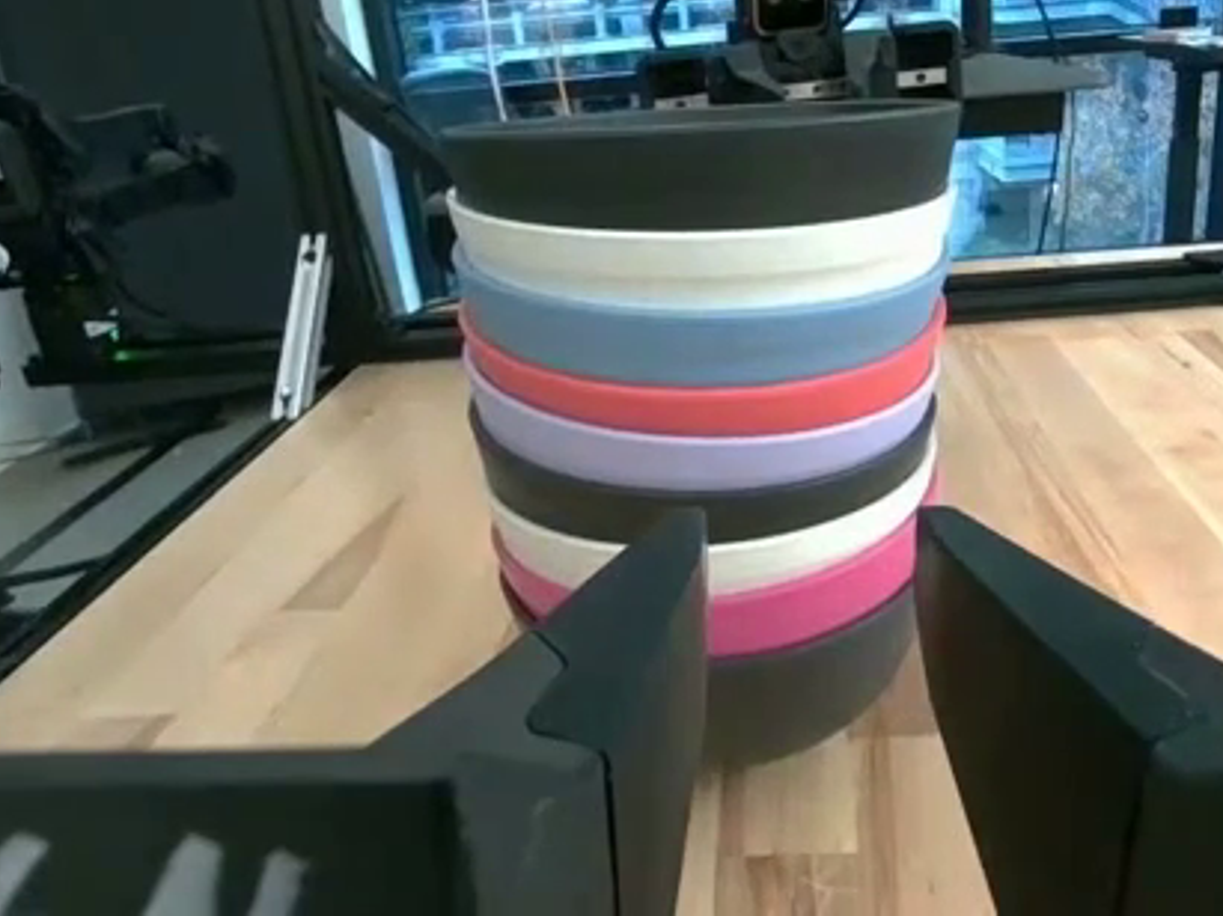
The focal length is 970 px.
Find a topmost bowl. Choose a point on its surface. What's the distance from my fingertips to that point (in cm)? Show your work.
Where the fingertips would meet: pixel (828, 548), depth ≈ 10.9 cm
Topmost bowl: pixel (790, 162), depth ≈ 22.4 cm
Forward = object depth - fingertip depth = 22.4 - 10.9 = 11.5 cm
Right of the fingertips ≈ 0.2 cm
Down from the fingertips ≈ -7.0 cm
Distance = sqrt(forward^2 + right^2 + down^2) = sqrt(11.5^2 + 0.2^2 + (-7.0)^2) = 13.5 cm
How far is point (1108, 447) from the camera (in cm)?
54.3
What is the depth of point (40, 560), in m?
0.508
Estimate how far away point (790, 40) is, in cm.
56.0
